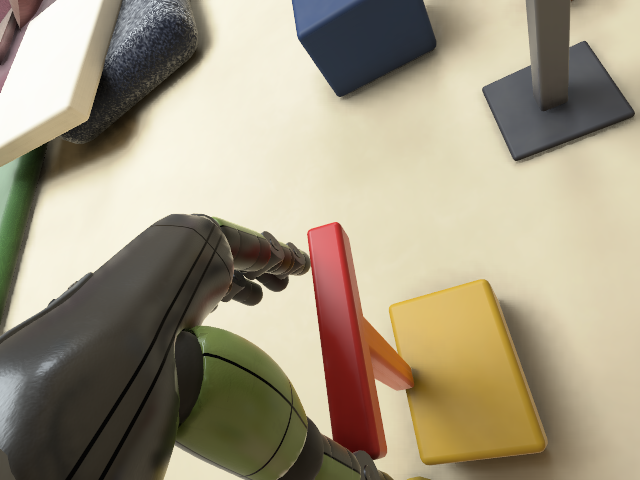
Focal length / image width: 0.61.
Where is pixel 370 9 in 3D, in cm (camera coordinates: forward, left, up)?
(46.7, -5.9, 26.9)

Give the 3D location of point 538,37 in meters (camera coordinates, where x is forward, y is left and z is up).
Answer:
(0.338, -0.185, 0.171)

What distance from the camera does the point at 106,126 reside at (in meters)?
0.892

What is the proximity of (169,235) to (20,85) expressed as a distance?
1.054 metres

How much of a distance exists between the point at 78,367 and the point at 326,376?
111 mm

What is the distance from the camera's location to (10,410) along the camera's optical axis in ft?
0.204

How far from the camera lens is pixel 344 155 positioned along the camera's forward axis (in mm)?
539

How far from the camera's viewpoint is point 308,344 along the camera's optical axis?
18.12 inches

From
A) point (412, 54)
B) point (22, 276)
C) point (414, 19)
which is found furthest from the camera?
point (22, 276)

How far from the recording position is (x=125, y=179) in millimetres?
795

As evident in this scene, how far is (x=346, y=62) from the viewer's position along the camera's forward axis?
52.6 centimetres

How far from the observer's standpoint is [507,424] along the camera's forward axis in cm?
28.5

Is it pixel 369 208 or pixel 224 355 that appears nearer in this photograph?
pixel 224 355

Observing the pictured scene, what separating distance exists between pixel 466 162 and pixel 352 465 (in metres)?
0.388

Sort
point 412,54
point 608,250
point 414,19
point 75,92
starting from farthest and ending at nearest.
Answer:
point 75,92 → point 412,54 → point 414,19 → point 608,250

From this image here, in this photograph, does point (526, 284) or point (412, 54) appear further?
point (412, 54)

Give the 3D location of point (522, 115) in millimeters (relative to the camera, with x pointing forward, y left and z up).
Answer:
(427, -217, 133)

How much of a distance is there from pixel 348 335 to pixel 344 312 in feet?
0.033

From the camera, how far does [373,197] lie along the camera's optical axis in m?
0.491

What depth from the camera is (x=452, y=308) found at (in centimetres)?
33.3

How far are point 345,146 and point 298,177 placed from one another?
0.259ft

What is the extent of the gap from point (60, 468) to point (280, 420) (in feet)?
0.171

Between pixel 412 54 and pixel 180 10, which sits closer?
pixel 412 54
